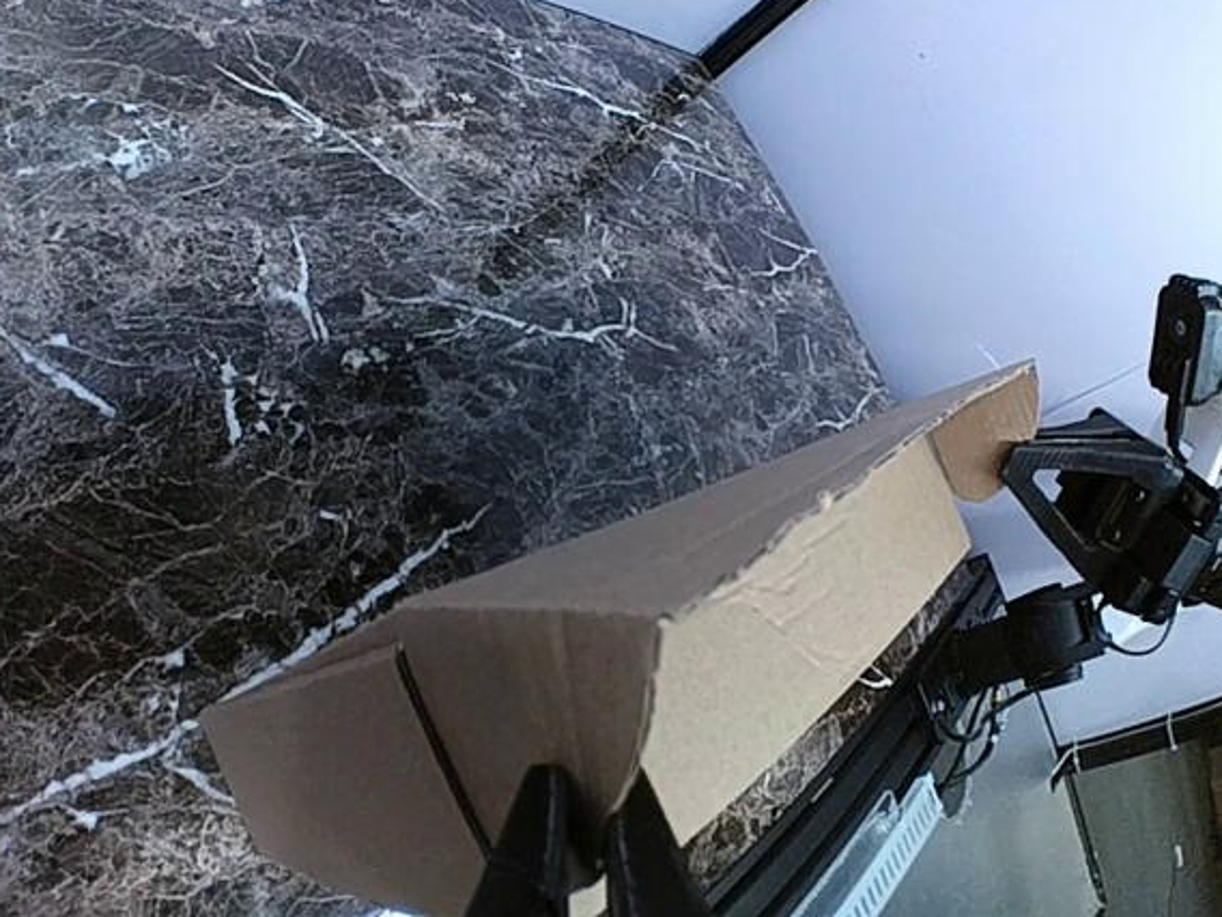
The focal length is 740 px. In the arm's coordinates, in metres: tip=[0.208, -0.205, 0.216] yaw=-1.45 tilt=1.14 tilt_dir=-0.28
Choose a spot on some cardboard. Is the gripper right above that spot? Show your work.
Cardboard: at (368, 793)
Spot straight below the gripper: (501, 799)
Gap right in the picture ≈ -0.007 m
Gap up in the picture ≈ 0.001 m
Picture right, in the arm's axes = (cos(yaw), sin(yaw)) = (cos(-1.45), sin(-1.45)) = (0.121, -0.993)
Picture up, in the arm's axes = (-sin(yaw), cos(yaw)) = (0.993, 0.121)
Move = gap right × picture right + gap up × picture up = -0.007 × (0.121, -0.993) + 0.001 × (0.993, 0.121) = (0.000, 0.007) m
New position = tip + move = (0.208, -0.205) + (0.000, 0.007) = (0.208, -0.198) m
Distance to move = √(0.000² + 0.007²) = 0.007 m
Lined up (within 0.02 m)? 0.007 < 0.02, so yes
